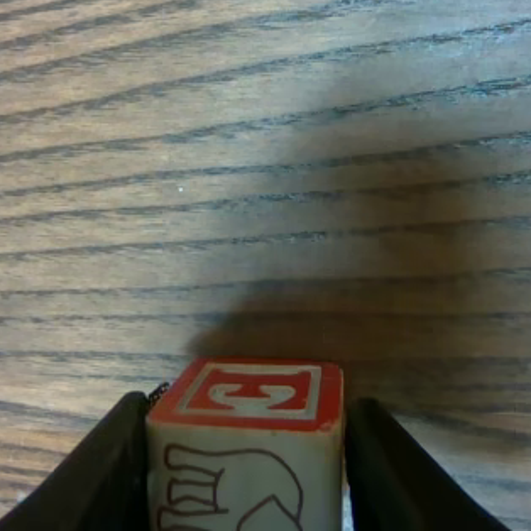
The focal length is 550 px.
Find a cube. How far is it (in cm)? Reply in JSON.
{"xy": [246, 418], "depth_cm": 8.2}
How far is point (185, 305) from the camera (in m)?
0.113
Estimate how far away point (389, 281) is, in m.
0.103
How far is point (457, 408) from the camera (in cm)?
10.3
